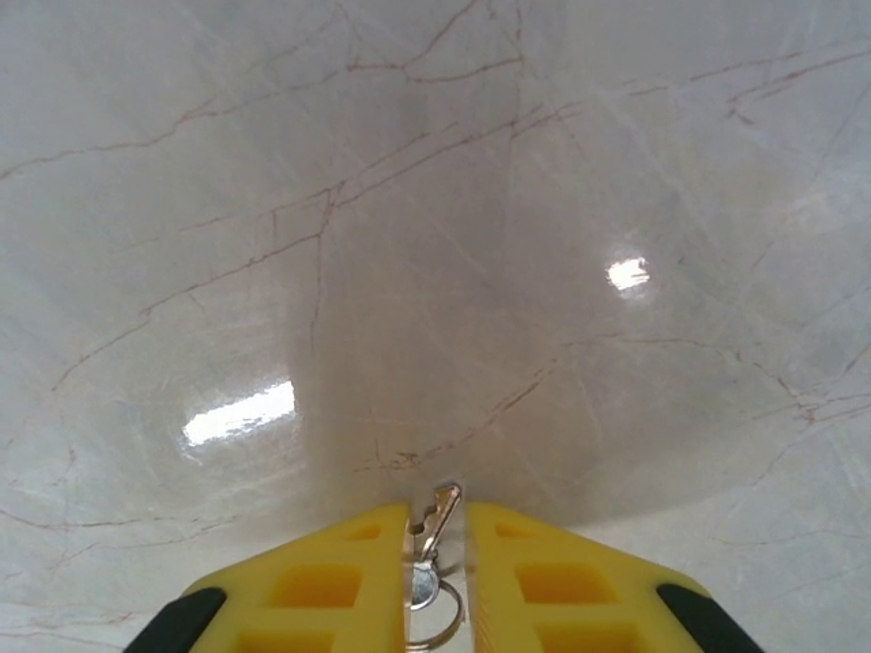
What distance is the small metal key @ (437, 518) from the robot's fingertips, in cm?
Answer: 0.2 cm in a straight line.
